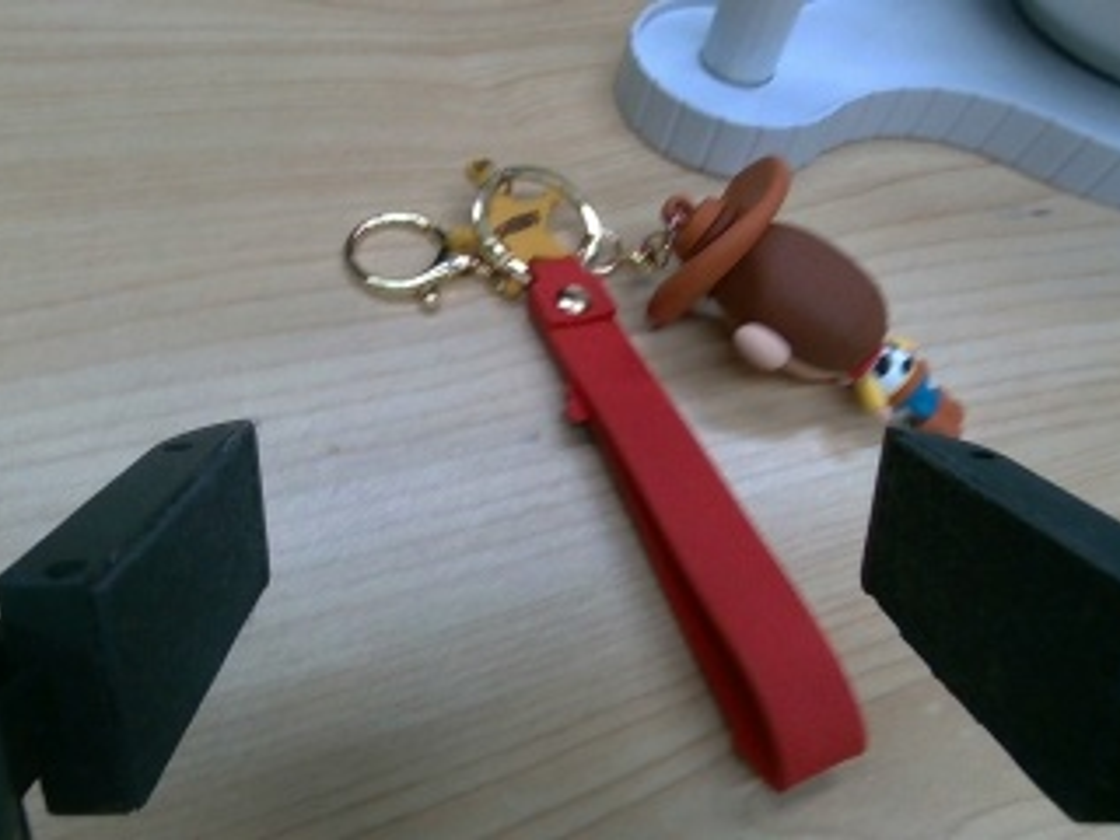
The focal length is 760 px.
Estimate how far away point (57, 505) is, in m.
0.132
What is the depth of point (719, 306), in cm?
15.6
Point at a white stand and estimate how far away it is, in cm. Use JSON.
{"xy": [939, 71], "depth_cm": 20.6}
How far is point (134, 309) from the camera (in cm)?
15.5
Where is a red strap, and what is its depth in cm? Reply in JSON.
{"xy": [778, 687], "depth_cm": 11.8}
